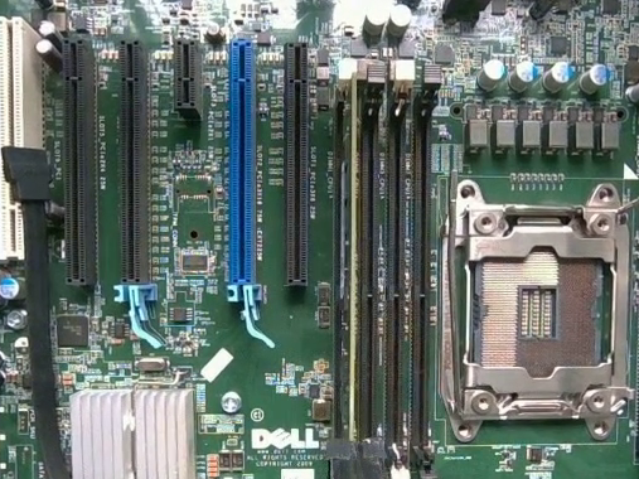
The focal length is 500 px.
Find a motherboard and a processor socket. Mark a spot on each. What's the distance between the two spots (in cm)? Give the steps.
Motherboard: at (344, 242), depth ≈ 19.2 cm
Processor socket: at (543, 300), depth ≈ 19.5 cm
Difference across the image ≈ 8.2 cm
Depth difference = 19.5 - 19.2 = 0.3 cm
Straight-line distance = √(difference across the image² + depth difference²) = √(8.2² + 0.3²) = 8.2 cm
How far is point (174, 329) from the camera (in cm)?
19.4
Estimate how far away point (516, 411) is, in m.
0.194
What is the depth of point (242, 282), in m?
0.184
